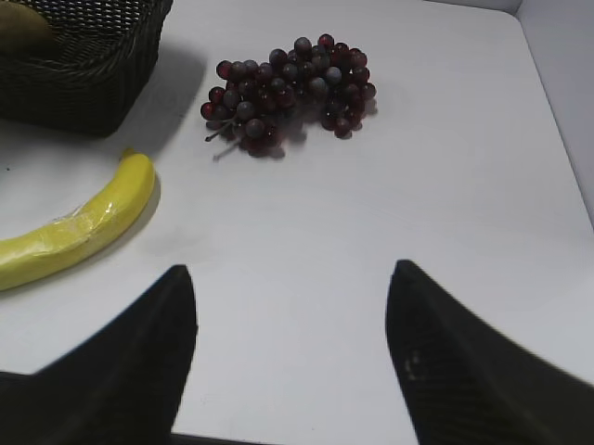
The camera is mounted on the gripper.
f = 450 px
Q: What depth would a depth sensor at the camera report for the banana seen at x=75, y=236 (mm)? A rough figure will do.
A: 356
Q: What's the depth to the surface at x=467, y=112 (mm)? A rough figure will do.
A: 524
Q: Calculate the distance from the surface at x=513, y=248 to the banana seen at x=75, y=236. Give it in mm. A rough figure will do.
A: 367
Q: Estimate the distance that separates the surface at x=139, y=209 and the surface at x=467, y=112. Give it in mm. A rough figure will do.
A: 371
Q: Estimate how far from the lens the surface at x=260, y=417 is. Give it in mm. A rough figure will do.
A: 313
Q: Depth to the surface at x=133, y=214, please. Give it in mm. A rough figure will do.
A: 389
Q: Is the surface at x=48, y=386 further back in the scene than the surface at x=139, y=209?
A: Nope
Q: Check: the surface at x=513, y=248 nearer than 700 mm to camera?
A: Yep
